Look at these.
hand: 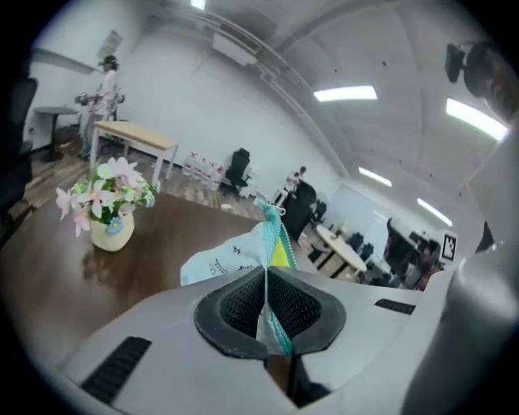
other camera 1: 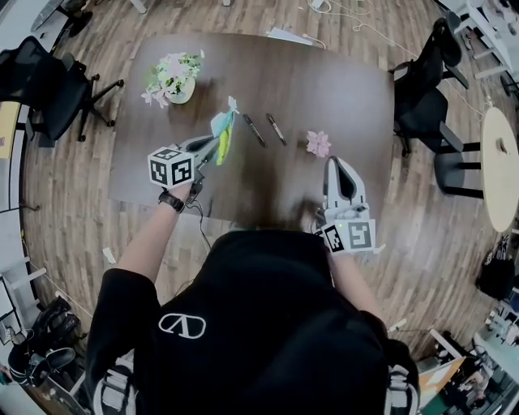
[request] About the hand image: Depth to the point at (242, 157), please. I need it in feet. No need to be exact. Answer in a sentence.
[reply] It's about 10 feet away.
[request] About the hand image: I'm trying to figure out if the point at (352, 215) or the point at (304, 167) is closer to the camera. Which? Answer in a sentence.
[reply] The point at (304, 167) is nearer.
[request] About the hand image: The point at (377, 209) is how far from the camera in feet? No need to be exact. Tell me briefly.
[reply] 13 feet or so.
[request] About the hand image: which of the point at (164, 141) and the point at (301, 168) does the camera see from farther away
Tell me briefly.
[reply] Farther: the point at (301, 168)
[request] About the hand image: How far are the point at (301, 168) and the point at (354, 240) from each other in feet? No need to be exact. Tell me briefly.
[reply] Looks like 11 feet.
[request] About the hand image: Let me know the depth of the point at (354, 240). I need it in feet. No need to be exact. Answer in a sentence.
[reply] It's roughly 13 feet from the lens.
